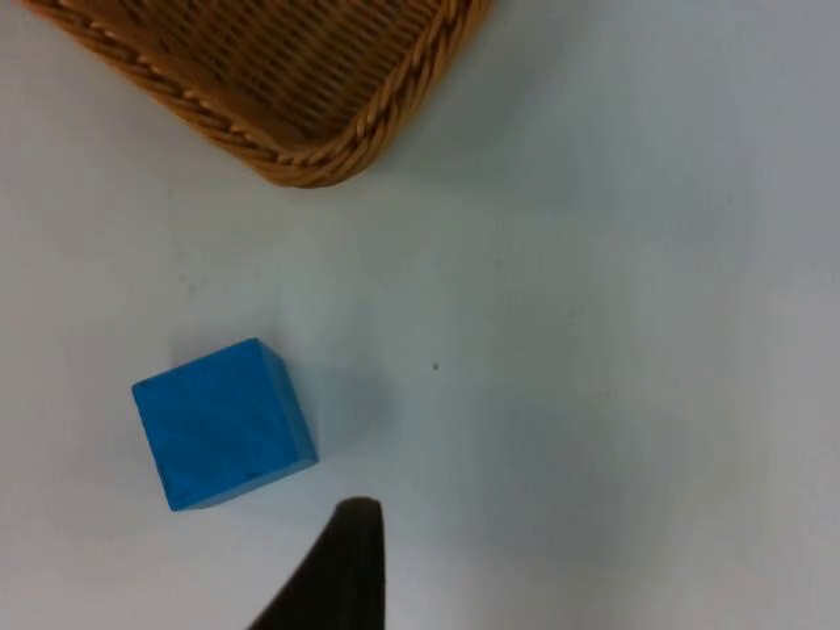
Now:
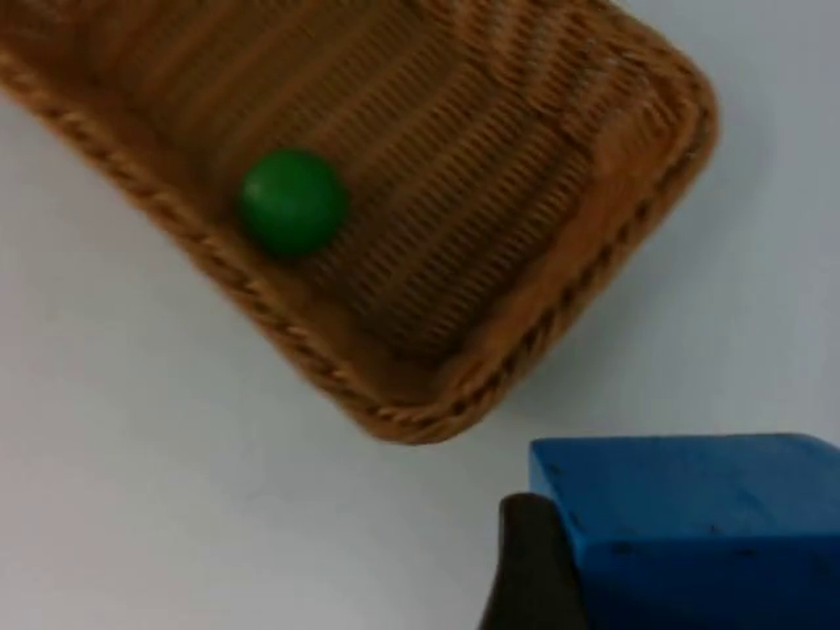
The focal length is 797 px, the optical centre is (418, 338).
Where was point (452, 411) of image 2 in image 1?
[346, 150]
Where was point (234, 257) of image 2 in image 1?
[123, 34]
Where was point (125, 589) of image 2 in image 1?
[80, 383]
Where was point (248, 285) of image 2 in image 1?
[140, 59]
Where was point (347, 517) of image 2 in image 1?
[281, 296]
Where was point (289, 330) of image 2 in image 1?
[185, 95]
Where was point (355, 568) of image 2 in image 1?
[293, 340]
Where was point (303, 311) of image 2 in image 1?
[199, 82]
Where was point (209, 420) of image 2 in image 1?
[139, 223]
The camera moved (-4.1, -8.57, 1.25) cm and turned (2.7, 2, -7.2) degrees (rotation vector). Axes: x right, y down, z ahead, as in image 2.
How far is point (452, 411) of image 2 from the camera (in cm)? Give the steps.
Same point in image 1: (346, 150)
Lens distortion: small
Without the rotation = (346, 150) rotated by (-2.7, -2, 7.2) degrees = (340, 179)
Parallax in y = 179 − 411 = -232 px
Pixels from centre = 179 − 338 = -159 px
Depth = (focal length × move down − pixels from centre × move ahead) ÷ parallax = (797 × (-8.57) − (-159) × 1.25) ÷ (-232) = (-6830.29 − (-198.75)) ÷ (-232) = -6631.54 ÷ (-232) = 28.6 cm
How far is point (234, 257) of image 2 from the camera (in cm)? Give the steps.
Same point in image 1: (123, 34)
Lens distortion: small
Without the rotation = (123, 34) rotated by (-2.7, -2, 7.2) degrees = (135, 37)
Parallax in y = 37 − 257 = -220 px
Pixels from centre = 37 − 338 = -301 px
Depth = (focal length × move down − pixels from centre × move ahead) ÷ parallax = (797 × (-8.57) − (-301) × 1.25) ÷ (-220) = (-6830.29 − (-376.25)) ÷ (-220) = -6454.04 ÷ (-220) = 29.3 cm
